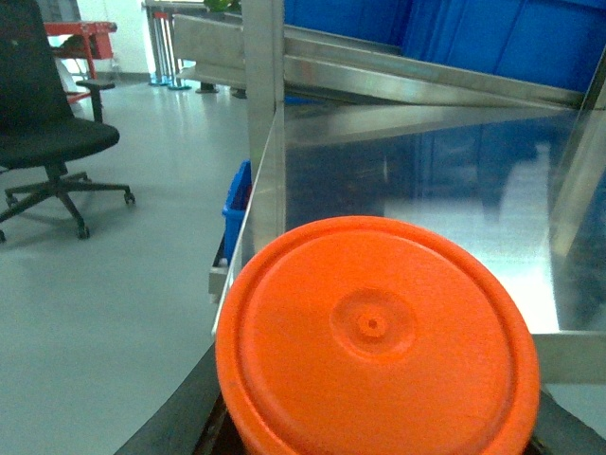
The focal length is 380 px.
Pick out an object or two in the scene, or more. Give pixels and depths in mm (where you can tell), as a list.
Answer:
- black office chair [48, 124]
- steel tabletop [426, 179]
- blue bin [237, 203]: 994 mm
- capacitor [374, 326]: 63 mm
- steel post [265, 94]: 669 mm

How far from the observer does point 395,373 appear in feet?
0.202

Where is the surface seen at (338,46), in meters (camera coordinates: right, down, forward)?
(0.052, -0.340, 0.680)

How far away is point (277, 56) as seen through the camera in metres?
0.640

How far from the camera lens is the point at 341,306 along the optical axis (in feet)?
0.209

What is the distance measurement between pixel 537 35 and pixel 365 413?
34.49 inches

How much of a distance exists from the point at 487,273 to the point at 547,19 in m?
0.852

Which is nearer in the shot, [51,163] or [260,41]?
[260,41]

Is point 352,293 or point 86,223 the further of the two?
point 86,223

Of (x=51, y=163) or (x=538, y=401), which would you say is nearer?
(x=538, y=401)

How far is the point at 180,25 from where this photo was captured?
0.654 metres

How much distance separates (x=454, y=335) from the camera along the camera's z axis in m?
0.063

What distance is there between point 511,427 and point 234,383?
0.043 m

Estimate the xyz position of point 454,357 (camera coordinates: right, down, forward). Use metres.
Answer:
(0.024, 0.020, 0.062)

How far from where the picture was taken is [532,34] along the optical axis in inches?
27.97

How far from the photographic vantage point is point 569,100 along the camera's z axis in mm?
722

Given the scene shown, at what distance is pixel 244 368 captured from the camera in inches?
2.45
